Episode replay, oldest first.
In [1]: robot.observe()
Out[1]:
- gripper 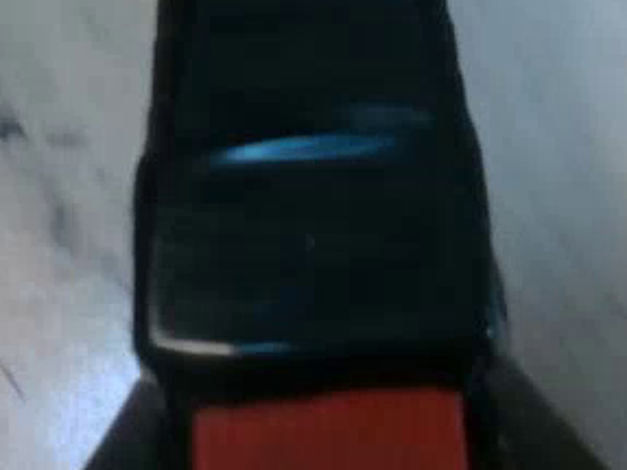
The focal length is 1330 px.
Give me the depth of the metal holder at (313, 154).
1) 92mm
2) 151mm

1

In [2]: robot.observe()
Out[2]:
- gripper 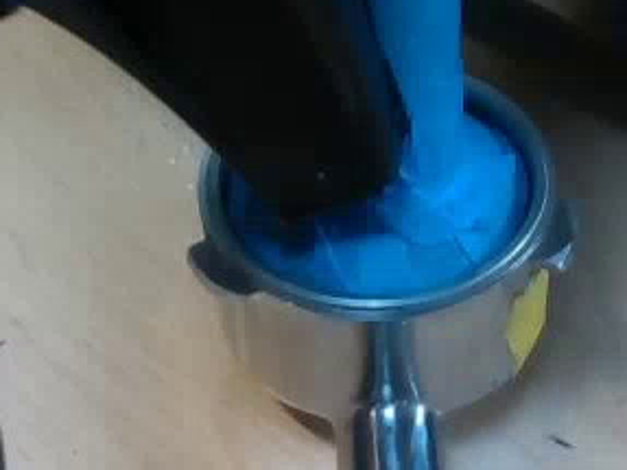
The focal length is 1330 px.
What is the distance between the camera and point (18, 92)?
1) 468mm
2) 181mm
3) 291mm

3

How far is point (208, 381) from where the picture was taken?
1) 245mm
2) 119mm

1

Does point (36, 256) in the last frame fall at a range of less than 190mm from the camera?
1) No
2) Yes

1

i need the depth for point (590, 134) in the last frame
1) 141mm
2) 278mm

2

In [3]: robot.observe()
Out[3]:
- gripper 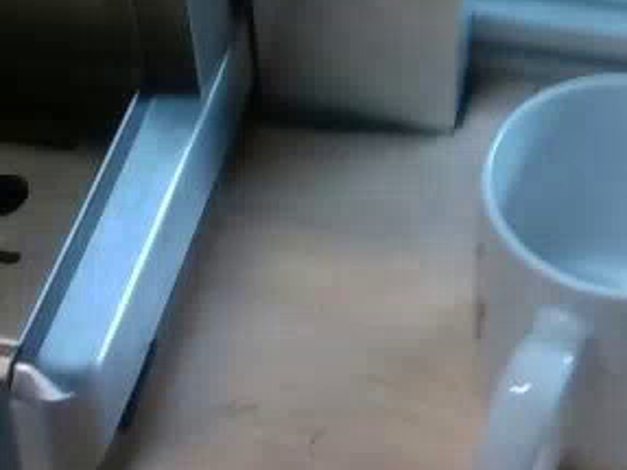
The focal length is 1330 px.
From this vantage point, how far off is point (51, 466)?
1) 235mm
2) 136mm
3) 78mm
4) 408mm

4

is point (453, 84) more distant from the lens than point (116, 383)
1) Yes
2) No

1

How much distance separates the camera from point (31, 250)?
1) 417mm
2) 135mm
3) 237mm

1

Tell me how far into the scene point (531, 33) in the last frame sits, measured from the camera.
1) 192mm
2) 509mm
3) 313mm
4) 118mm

2

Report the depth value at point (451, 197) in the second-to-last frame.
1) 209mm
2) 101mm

1

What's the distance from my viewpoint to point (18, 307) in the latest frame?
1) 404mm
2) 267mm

1

